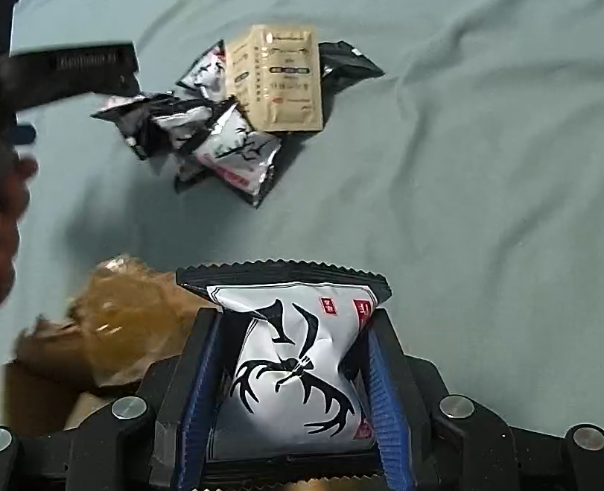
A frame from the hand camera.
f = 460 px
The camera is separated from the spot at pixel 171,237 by 310 millimeters.
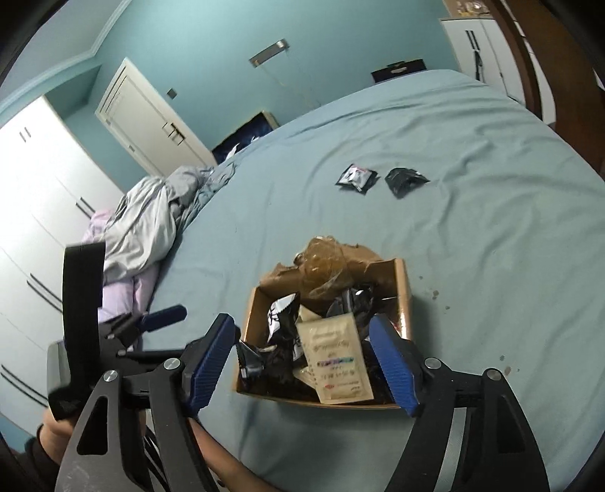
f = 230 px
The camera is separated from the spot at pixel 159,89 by 1477 millimeters.
